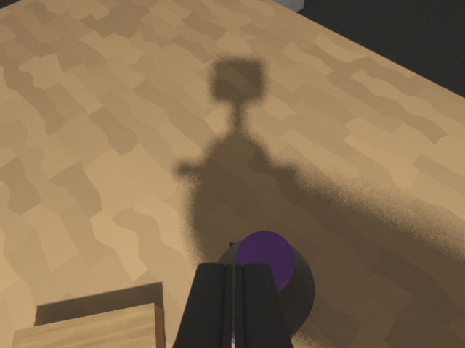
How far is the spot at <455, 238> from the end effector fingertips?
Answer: The fingertips are 33.3 cm from the spot at <455, 238>.
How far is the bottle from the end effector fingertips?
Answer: The fingertips are 7.6 cm from the bottle.
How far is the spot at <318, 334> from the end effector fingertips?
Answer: The fingertips are 24.0 cm from the spot at <318, 334>.
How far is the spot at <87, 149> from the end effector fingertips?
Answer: The fingertips are 38.7 cm from the spot at <87, 149>.
